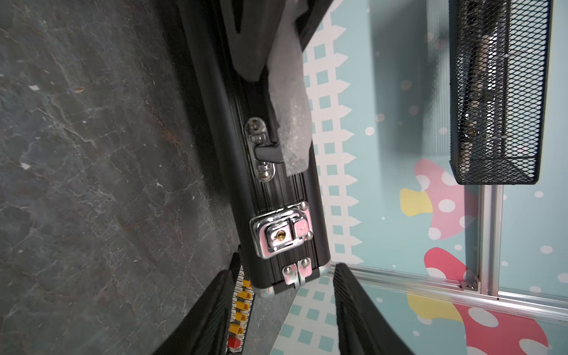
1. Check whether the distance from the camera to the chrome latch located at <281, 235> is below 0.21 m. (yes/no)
Yes
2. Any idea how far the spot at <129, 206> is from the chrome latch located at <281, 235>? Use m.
0.164
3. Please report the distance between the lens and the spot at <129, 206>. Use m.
0.194
